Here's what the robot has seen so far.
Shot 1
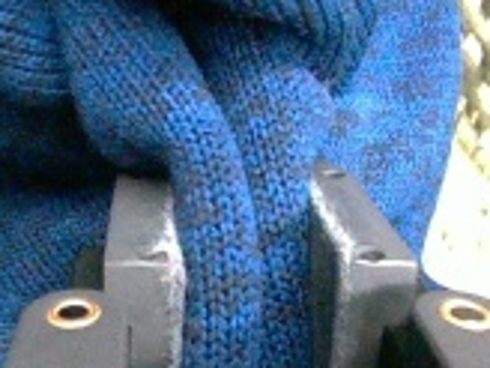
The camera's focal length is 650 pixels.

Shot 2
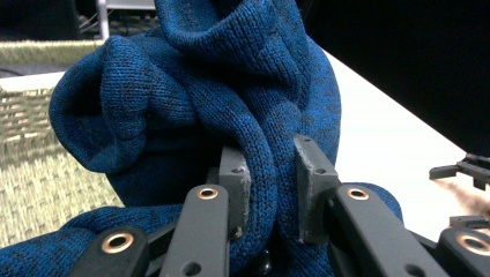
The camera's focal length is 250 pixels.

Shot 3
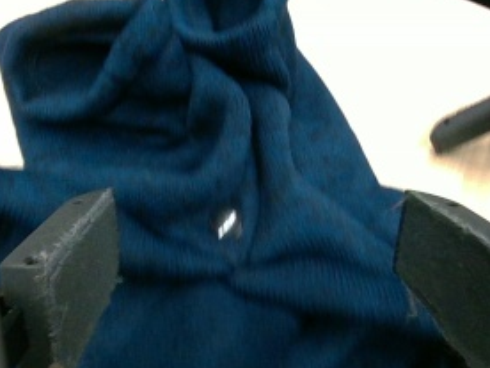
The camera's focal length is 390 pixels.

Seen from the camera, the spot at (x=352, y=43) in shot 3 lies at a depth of 27.9 cm.
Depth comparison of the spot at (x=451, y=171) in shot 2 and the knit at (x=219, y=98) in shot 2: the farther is the spot at (x=451, y=171) in shot 2.
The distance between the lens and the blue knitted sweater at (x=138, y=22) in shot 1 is 8.6 cm.
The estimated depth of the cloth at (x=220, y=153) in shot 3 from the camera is 18.1 cm.
